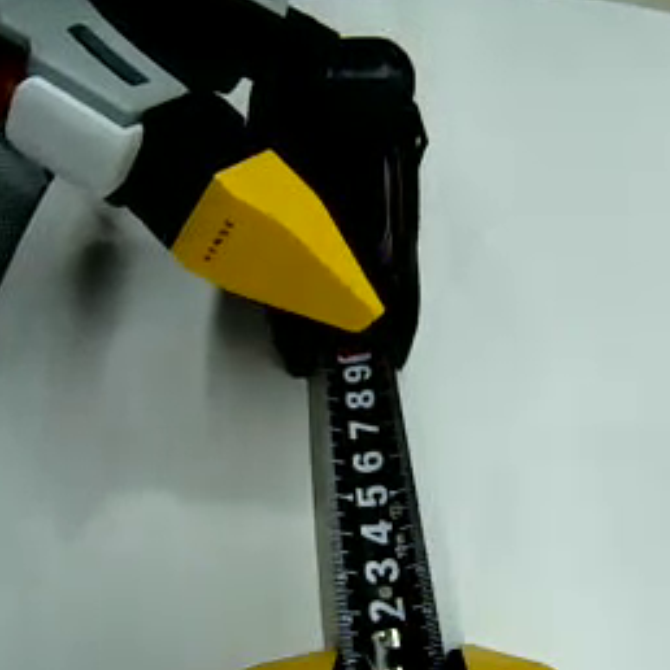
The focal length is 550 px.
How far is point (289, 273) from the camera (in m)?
0.127
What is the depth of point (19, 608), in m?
0.125
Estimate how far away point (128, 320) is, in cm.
18.4
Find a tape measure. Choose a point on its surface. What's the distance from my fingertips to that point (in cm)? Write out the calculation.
Where the fingertips would meet: at (412, 628), depth ≈ 12.5 cm
Tape measure: at (388, 640), depth ≈ 10.7 cm
Ahead = object depth − fingertip depth = 10.7 − 12.5 = -1.8 cm
Right of the fingertips ≈ -0.6 cm
Down from the fingertips ≈ -0.6 cm
Distance = √(ahead² + right² + down²) = √((-1.8)² + (-0.6)² + (-0.6)²) = 2.0 cm
